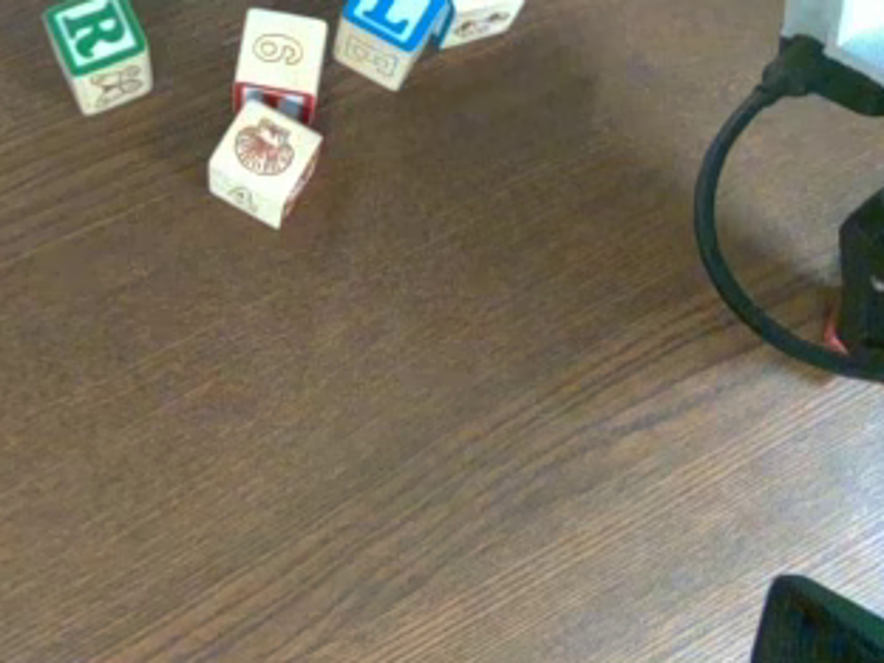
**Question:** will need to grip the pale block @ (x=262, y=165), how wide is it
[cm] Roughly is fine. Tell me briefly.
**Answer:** Somewhere near 3 cm.

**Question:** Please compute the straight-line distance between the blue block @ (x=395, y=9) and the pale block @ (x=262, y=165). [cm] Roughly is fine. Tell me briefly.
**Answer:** About 8 cm apart.

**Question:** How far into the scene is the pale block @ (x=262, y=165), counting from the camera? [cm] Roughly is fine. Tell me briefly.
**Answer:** Maybe 32 cm.

